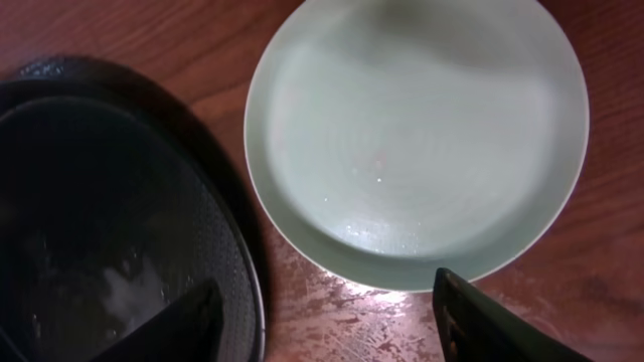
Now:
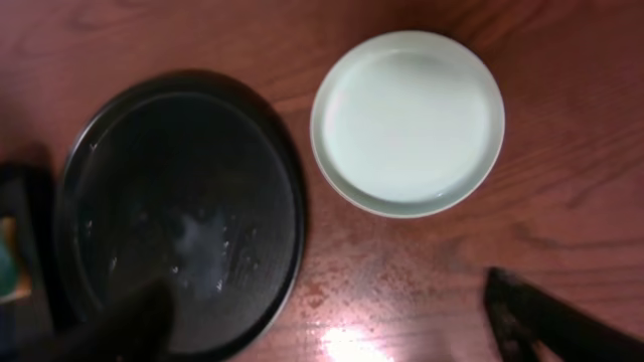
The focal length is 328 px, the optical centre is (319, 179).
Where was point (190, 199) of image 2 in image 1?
[109, 249]
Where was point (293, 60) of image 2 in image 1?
[208, 28]
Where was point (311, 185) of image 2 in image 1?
[267, 227]
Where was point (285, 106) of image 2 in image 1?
[208, 107]
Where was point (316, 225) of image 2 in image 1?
[282, 281]
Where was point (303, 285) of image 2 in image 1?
[277, 354]
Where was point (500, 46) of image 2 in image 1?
out of view
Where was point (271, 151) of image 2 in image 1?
[200, 181]
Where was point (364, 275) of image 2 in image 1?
[357, 344]
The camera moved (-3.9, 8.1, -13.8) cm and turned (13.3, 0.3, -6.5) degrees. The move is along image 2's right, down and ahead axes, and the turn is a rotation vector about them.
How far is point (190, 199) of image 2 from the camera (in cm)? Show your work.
Same point in image 1: (109, 249)
Lens distortion: small
Without the rotation = (109, 249) rotated by (-13.3, -0.3, 6.5) degrees = (80, 307)
Shift in x = 80 - 190 = -110 px
Pixels from centre = 80 - 319 = -239 px
Depth = (focal length * move right - pixels from centre * move ahead) / shift = (328 * (-3.9) - (-239) * (-13.8)) / (-110) = (-1279.2 - 3298.2) / (-110) = -4577.4 / (-110) = 41.6 cm
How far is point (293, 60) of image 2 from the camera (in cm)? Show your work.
Same point in image 1: (208, 28)
Lens distortion: small
Without the rotation = (208, 28) rotated by (-13.3, -0.3, 6.5) degrees = (227, 102)
Shift in x = 227 - 293 = -66 px
Pixels from centre = 227 - 319 = -92 px
Depth = (focal length * move right - pixels from centre * move ahead) / shift = (328 * (-3.9) - (-92) * (-13.8)) / (-66) = (-1279.2 - 1269.6) / (-66) = -2548.8 / (-66) = 38.6 cm
